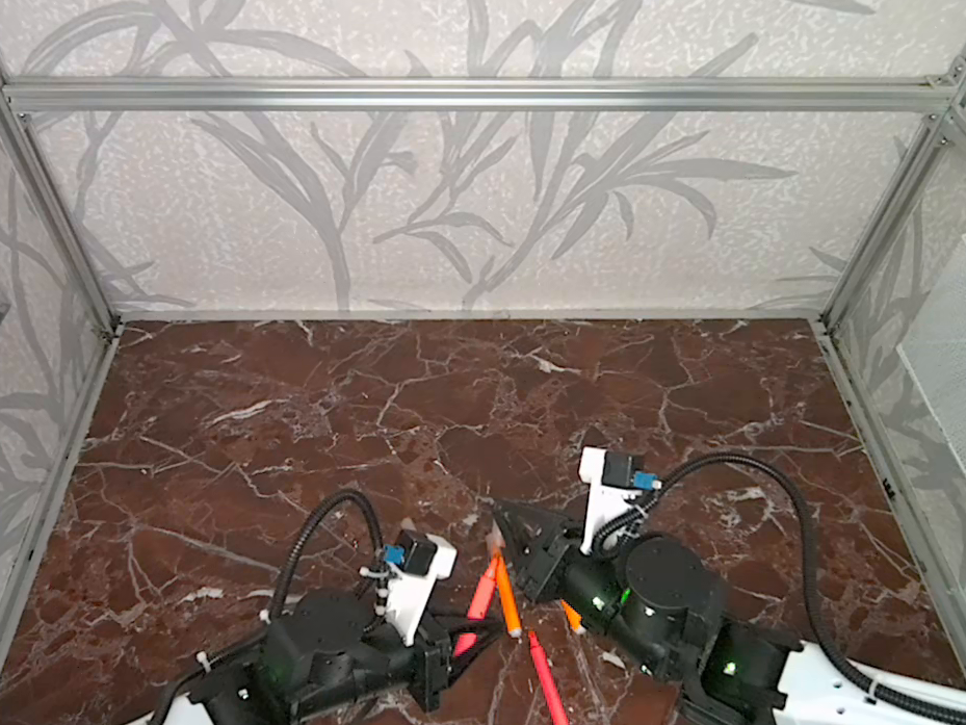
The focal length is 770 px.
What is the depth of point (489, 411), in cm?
112.4
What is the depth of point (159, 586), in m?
0.945
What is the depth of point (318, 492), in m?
1.041
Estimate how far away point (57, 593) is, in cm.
93.9
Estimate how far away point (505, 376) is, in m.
1.165
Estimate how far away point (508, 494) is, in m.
1.031
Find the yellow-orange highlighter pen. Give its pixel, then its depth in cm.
(512, 617), 90.7 cm
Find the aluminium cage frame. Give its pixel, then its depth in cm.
(100, 303), 122.6 cm
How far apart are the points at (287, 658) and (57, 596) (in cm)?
50.9
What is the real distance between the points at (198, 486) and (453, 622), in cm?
49.5
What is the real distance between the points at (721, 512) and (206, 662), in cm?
68.6
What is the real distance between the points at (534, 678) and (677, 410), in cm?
45.8
